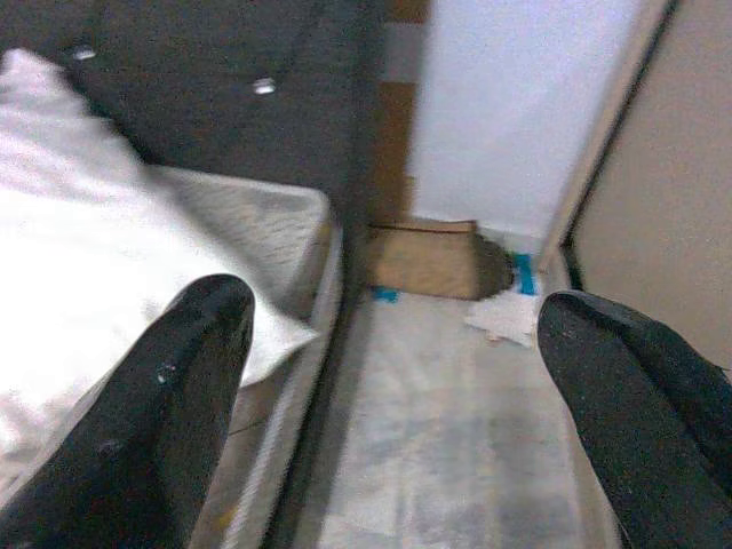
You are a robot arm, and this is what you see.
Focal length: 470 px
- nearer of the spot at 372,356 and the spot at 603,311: the spot at 603,311
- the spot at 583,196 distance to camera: 106.0 cm
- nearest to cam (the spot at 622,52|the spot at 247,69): the spot at 247,69
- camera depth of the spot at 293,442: 63.5 cm
